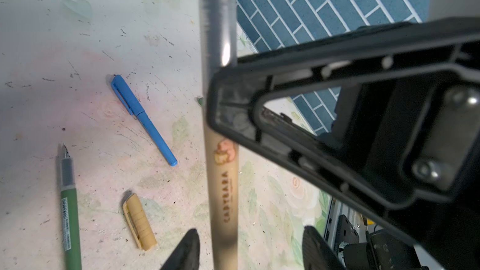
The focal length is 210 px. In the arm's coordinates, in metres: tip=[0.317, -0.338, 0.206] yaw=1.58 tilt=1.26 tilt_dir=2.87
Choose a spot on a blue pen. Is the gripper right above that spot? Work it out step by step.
Blue pen: pixel (123, 92)
Where the gripper would land: (251, 229)
Gap right in the picture ≈ -0.069 m
Gap up in the picture ≈ 0.173 m
Picture right, in the arm's axes = (cos(yaw), sin(yaw)) = (cos(1.58), sin(1.58)) = (-0.009, 1.000)
Picture up, in the arm's axes = (-sin(yaw), cos(yaw)) = (-1.000, -0.009)
Move = gap right × picture right + gap up × picture up = -0.069 × (-0.009, 1.000) + 0.173 × (-1.000, -0.009) = (-0.172, -0.071) m
Goal = tip + move = (0.317, -0.338) + (-0.172, -0.071) = (0.145, -0.409) m
Distance to move = √((-0.172)² + (-0.071)²) = 0.186 m
Lined up (within 0.02 m)? 0.186 ≥ 0.02, so no
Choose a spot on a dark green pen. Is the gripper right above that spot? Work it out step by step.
Dark green pen: pixel (70, 220)
Where the gripper would land: (251, 229)
Gap right in the picture ≈ -0.062 m
Gap up in the picture ≈ 0.028 m
Picture right, in the arm's axes = (cos(yaw), sin(yaw)) = (cos(1.58), sin(1.58)) = (-0.009, 1.000)
Picture up, in the arm's axes = (-sin(yaw), cos(yaw)) = (-1.000, -0.009)
Move = gap right × picture right + gap up × picture up = -0.062 × (-0.009, 1.000) + 0.028 × (-1.000, -0.009) = (-0.027, -0.062) m
Goal = tip + move = (0.317, -0.338) + (-0.027, -0.062) = (0.290, -0.400) m
Distance to move = √((-0.027)² + (-0.062)²) = 0.068 m
Lined up (within 0.02 m)? 0.068 ≥ 0.02, so no
